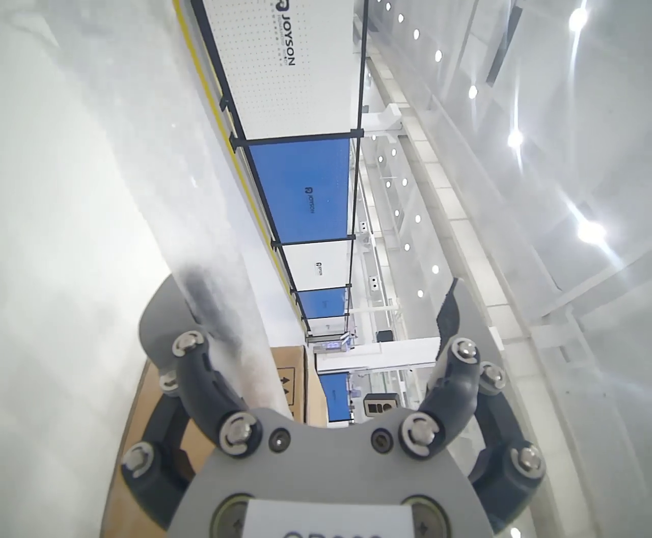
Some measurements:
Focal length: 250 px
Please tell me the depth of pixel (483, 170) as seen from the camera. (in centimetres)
Around 817.0 cm.
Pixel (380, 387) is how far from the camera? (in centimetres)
Pixel (380, 387) sits about 958.0 cm away.
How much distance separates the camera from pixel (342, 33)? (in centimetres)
Close to 156.3 cm.
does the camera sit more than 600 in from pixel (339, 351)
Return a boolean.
False
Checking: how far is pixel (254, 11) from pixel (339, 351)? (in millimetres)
It comes to 7888 mm.
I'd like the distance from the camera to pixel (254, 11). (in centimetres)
Looks like 142.7 cm.
